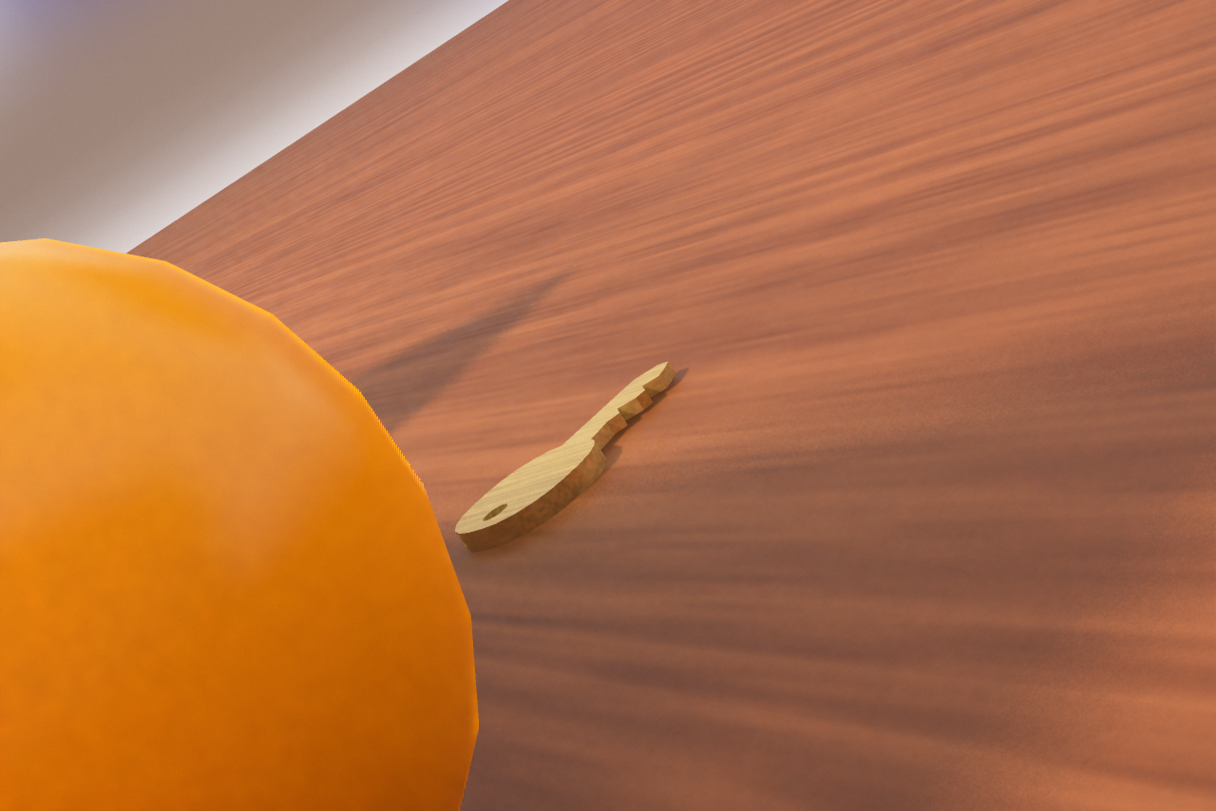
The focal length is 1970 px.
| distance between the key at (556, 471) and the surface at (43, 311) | 0.134 meters |
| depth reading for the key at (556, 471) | 0.267 meters |
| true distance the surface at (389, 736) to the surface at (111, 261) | 0.042 meters |
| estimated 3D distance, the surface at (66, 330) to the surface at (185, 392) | 0.009 meters |
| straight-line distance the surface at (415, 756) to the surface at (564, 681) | 0.060 meters |
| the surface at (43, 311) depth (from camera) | 0.137 meters |
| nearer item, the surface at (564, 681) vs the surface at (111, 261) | The surface at (111, 261) |
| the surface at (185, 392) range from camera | 0.135 meters |
